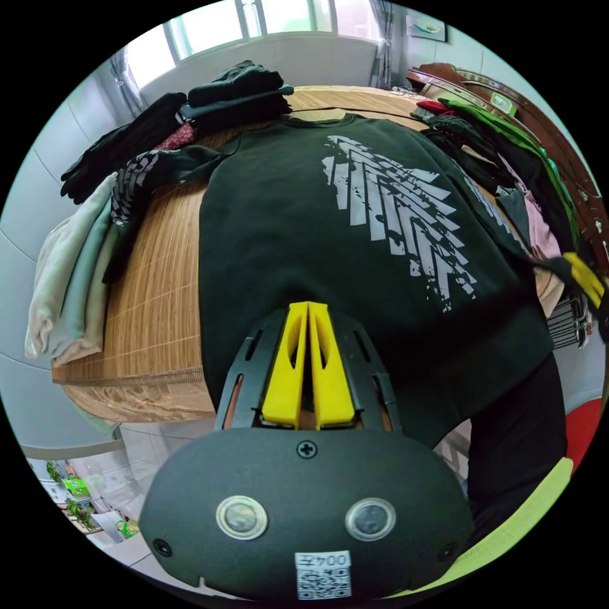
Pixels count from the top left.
### camera to point (x=346, y=172) distance pls
Report lengths in mm.
That's 260 millimeters.

### In this image, which is closer: point (x=203, y=169) or point (x=302, y=250)?
I'd say point (x=302, y=250).

### Which is closer to the camera if you compare point (x=253, y=396) and point (x=216, y=322)?
Closer: point (x=253, y=396)

### How far away does point (x=209, y=219) sit from the point where this was shot in mm?
234 millimeters from the camera.

### In this picture, how far from the camera is point (x=225, y=366) in mm?
I'd estimate 173 millimeters.

